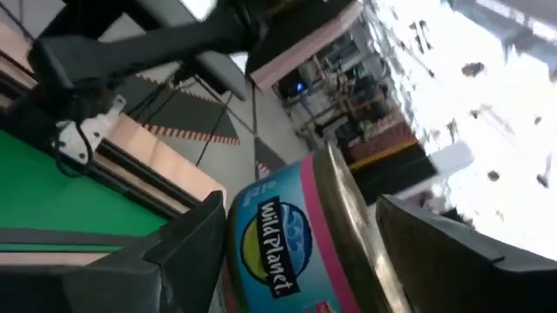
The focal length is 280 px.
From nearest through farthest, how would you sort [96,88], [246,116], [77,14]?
[96,88], [77,14], [246,116]

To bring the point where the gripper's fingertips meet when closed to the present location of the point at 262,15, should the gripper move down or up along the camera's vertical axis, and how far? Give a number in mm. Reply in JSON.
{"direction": "up", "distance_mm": 235}

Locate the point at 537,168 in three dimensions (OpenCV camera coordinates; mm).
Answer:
(2935, 119, 3184)

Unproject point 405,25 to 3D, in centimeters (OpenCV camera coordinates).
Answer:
(182.9, -195.8, 411.9)

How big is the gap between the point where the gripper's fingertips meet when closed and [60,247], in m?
0.407

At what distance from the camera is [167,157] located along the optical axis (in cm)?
61.4

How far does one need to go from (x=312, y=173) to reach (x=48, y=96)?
414 mm

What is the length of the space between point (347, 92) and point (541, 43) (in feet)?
6.969

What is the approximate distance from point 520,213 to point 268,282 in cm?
455.1

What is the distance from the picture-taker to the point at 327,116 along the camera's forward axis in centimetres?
415.7

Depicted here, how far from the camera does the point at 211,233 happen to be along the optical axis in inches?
3.53

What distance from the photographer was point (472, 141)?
149.07 inches

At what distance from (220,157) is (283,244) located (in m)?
2.218

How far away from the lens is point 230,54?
0.483 metres

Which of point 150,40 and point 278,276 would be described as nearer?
point 278,276

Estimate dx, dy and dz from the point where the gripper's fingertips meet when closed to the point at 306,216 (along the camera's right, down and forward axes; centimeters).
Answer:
(-0.3, 0.0, -2.1)

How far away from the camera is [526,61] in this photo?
9.987 ft

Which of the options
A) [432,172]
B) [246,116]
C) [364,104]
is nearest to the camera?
[246,116]

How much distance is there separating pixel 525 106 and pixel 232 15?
3944 millimetres

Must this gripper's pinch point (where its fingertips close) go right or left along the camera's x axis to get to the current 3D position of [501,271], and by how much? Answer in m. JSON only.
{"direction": "right", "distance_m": 0.033}

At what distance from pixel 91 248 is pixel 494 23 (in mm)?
4298

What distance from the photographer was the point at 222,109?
267.6 centimetres

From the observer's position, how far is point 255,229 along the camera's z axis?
0.093 m

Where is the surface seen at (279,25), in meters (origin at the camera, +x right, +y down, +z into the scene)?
(-0.017, -1.401, 2.961)

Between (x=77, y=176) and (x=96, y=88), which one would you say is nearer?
(x=96, y=88)

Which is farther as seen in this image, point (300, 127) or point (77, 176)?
point (300, 127)

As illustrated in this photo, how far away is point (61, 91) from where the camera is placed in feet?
1.093
